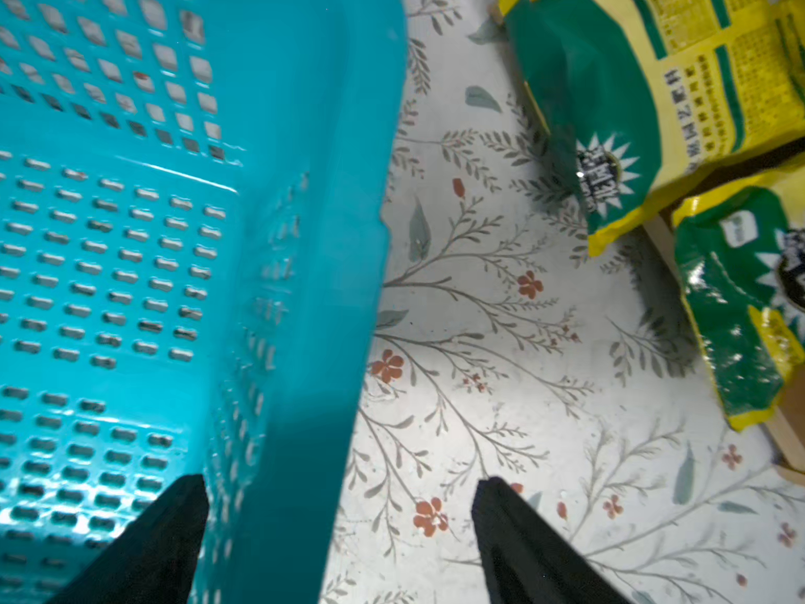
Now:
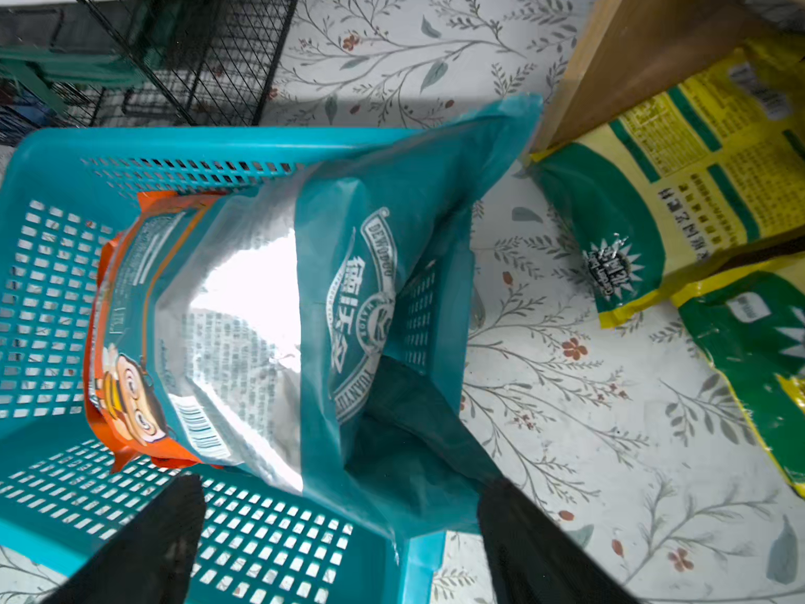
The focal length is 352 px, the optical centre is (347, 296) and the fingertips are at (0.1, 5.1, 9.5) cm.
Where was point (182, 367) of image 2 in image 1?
out of view
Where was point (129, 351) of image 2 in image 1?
out of view
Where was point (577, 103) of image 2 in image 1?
out of view
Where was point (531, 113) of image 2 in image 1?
out of view
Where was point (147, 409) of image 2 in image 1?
out of view
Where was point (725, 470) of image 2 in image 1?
[651, 407]
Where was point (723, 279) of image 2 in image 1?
[719, 195]
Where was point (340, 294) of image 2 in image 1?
out of view
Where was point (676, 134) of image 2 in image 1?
out of view
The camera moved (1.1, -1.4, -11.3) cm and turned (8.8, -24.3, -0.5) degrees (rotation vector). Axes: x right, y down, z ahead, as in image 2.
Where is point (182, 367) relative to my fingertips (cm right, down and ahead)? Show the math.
In image 1: out of view, so can't triangulate
Depth ≈ 16.1 cm
Right of the camera ≈ -7.5 cm
Down from the camera ≈ 3.1 cm
From the fingertips = (right, down, depth) - fingertips = (-7.5, 3.1, 16.1) - (0.1, 5.1, 9.5) = (-7.6, -2.0, 6.6) cm
Would closing now pinch that exact spot? no
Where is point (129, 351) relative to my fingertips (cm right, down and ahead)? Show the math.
In image 1: out of view, so can't triangulate
Depth ≈ 19.5 cm
Right of the camera = (x - centre x) × depth / focal length = (129 - 347) × 19.5 / 352 = -12.1 cm
Down from the camera = (y - centre y) × depth / focal length = (351 - 296) × 19.5 / 352 = 3.0 cm
From the fingertips = (right, down, depth) - fingertips = (-12.1, 3.0, 19.5) - (0.1, 5.1, 9.5) = (-12.2, -2.1, 10.0) cm
Would closing now pinch that exact spot? no
